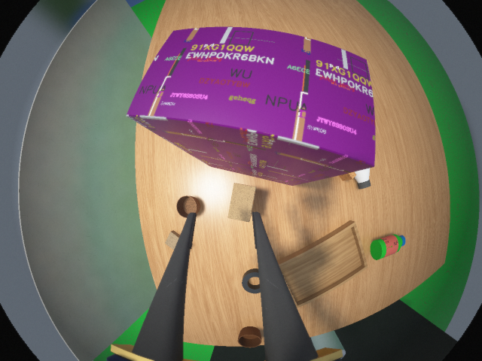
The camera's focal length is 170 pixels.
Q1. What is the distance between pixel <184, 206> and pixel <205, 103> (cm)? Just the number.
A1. 28.8

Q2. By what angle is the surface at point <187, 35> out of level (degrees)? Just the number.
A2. 0

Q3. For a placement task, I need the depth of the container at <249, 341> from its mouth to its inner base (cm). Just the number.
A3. 2.9

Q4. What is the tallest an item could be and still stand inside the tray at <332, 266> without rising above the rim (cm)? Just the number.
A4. 1.6

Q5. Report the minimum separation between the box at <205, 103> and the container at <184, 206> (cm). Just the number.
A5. 7.0

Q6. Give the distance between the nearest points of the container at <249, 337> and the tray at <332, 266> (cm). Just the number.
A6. 11.5

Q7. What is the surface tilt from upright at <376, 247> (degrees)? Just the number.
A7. 0

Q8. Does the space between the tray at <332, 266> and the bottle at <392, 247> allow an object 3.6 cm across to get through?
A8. no

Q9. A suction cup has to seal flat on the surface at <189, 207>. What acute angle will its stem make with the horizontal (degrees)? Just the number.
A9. 90

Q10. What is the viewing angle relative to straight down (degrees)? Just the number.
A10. 7

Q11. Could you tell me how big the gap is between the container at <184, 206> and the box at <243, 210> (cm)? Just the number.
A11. 7.1

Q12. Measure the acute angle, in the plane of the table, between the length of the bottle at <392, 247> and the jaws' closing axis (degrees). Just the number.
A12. 3

